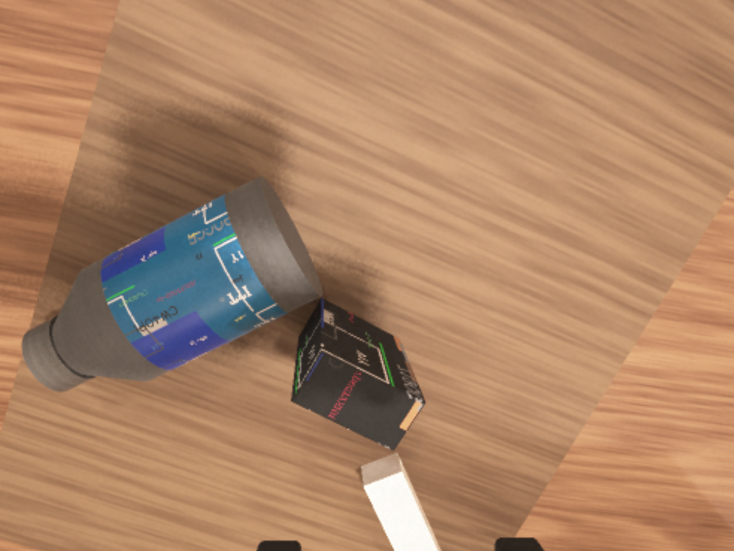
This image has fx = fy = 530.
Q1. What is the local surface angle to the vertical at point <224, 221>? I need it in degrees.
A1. 46°.

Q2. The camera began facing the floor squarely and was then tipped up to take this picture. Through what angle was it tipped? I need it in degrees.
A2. 14°.

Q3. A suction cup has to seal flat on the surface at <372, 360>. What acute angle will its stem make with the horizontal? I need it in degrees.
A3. 0°.

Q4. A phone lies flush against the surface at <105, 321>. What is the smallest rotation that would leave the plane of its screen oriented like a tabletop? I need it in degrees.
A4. 14°.

